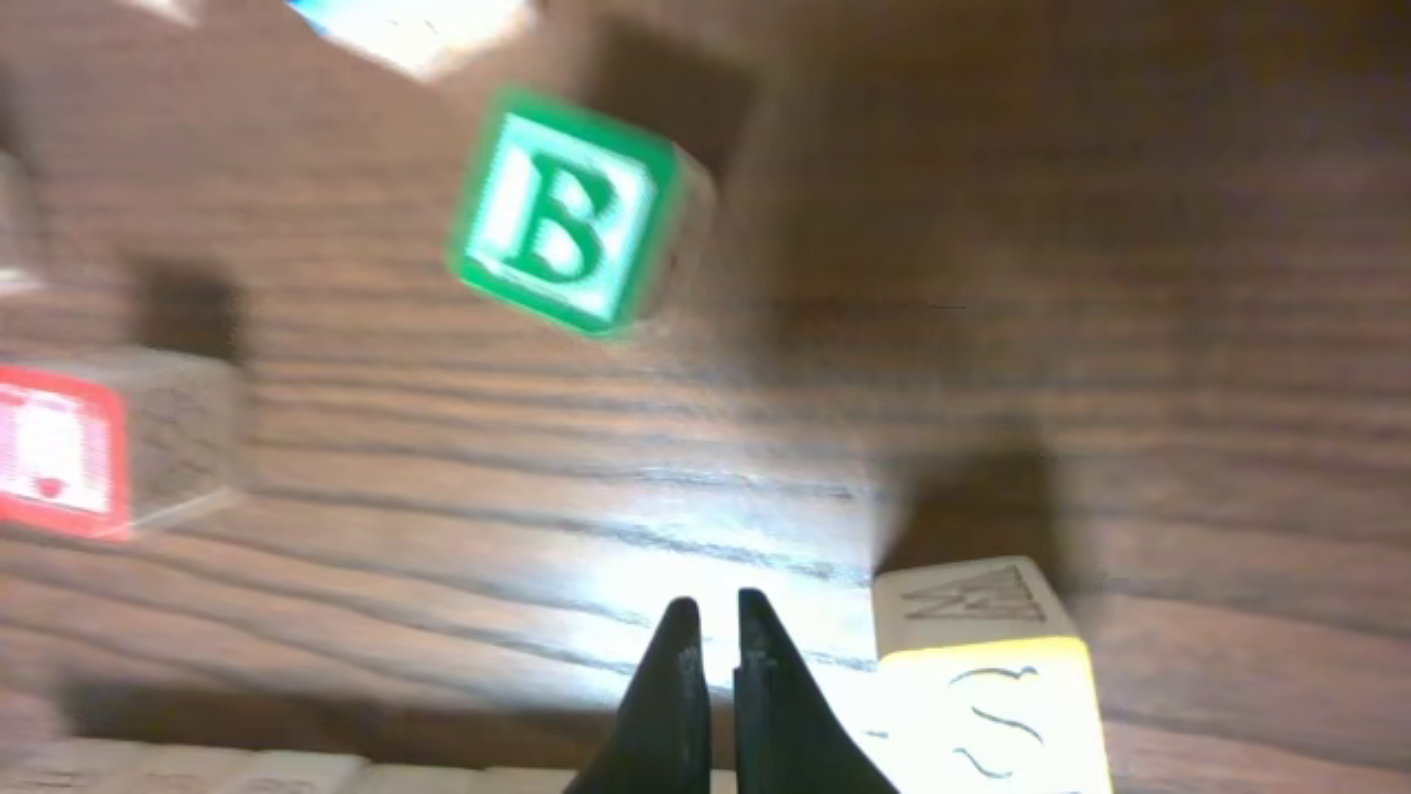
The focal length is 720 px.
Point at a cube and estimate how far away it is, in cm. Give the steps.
Pixel: (982, 651)
Edges: (882, 685), (1092, 673)
Size in the image = √((1092 − 882)² + (685 − 673)²) = 210 px
True size ≈ 3.0 cm
Depth = focal length × true size ÷ size in the image = 720 × 3.0 ÷ 210 = 10.3 cm
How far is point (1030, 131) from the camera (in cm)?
12.0
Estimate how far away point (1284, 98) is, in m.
0.113
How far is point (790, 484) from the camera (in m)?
0.138
